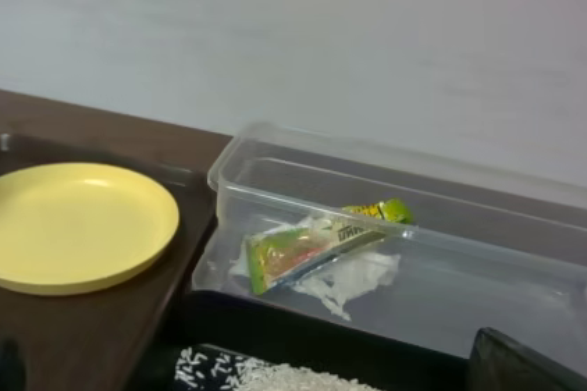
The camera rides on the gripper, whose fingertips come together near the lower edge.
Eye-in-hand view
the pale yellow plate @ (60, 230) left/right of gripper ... left
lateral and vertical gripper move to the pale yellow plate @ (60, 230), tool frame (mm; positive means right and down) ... -155, 110
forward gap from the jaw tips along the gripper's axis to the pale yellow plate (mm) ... 276
